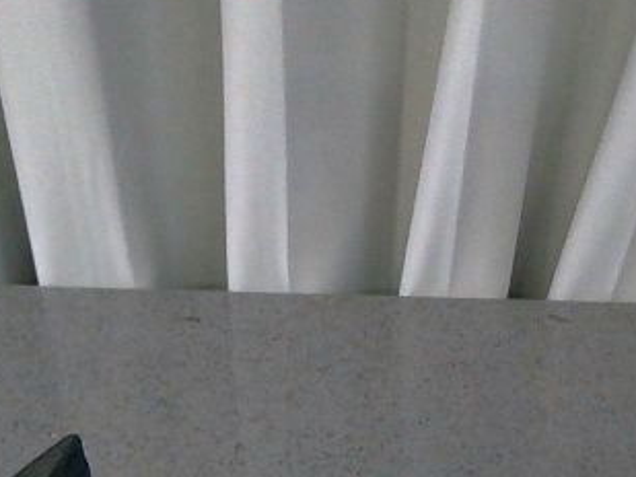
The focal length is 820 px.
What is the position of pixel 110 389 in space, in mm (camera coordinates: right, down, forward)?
(-138, 101, 545)

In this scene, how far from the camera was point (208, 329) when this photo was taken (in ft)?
1.995

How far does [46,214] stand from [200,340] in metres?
0.152

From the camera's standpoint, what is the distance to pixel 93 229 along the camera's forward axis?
24.62 inches

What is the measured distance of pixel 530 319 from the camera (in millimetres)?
624

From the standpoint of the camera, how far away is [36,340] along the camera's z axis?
597mm

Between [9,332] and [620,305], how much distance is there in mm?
468

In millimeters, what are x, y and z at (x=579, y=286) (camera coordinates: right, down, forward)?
(205, 38, 636)

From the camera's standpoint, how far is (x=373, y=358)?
576 millimetres

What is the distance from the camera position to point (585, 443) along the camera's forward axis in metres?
0.497

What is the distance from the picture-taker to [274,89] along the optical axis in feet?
1.818

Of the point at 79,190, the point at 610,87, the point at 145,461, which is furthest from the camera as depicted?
the point at 79,190

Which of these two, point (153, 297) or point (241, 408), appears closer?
point (241, 408)

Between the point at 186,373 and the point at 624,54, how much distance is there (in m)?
0.367

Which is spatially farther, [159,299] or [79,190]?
[159,299]

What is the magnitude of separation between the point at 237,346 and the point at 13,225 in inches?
8.71

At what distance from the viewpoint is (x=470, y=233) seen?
610 mm

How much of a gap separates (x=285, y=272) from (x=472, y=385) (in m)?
0.174

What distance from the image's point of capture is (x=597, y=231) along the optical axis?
0.599 metres

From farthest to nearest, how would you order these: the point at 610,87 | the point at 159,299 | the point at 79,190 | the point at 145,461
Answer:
the point at 159,299 > the point at 79,190 > the point at 610,87 > the point at 145,461

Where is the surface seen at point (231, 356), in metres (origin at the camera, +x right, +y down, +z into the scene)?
(-0.061, 0.084, 0.579)

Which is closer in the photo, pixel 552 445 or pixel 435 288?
pixel 552 445

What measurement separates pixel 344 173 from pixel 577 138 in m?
0.171
